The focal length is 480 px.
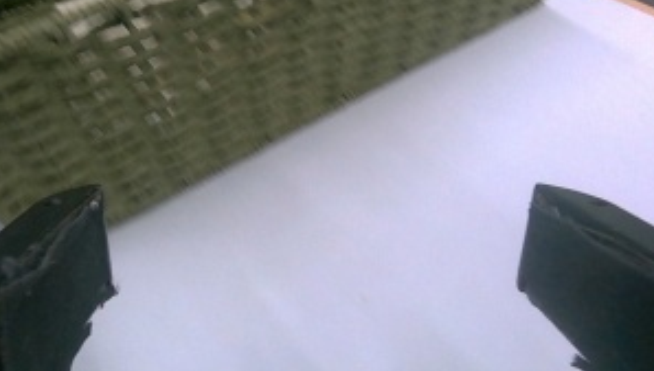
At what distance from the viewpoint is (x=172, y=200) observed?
25.3 cm

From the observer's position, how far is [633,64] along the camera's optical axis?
1.056 feet

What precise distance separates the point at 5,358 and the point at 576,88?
0.328 m

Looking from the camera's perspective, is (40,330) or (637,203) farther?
(637,203)

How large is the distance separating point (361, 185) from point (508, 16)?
0.180 m

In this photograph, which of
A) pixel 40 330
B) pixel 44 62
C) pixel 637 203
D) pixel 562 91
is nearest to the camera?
pixel 40 330

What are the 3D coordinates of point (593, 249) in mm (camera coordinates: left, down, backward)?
(-41, 10, -79)

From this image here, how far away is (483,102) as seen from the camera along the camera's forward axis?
0.990 feet

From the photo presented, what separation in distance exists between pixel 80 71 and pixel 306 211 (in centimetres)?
12.8

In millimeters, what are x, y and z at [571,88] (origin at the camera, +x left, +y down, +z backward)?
(-149, -59, -309)

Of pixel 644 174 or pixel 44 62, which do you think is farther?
pixel 644 174

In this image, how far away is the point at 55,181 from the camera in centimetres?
20.1

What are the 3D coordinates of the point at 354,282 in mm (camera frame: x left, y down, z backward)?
(-12, 45, -228)

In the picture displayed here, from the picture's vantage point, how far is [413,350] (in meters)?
0.210

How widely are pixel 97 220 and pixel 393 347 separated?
0.158 meters

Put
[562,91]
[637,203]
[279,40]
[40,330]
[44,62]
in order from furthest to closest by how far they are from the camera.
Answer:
1. [562,91]
2. [637,203]
3. [279,40]
4. [44,62]
5. [40,330]

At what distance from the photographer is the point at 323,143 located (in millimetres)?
279

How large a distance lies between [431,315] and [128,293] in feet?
0.464

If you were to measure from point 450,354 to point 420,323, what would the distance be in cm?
1.7

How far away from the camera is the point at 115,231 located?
24.1cm

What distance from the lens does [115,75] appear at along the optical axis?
0.608 ft

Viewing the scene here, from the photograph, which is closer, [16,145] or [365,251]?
[16,145]

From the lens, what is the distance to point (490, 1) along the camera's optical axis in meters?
0.315
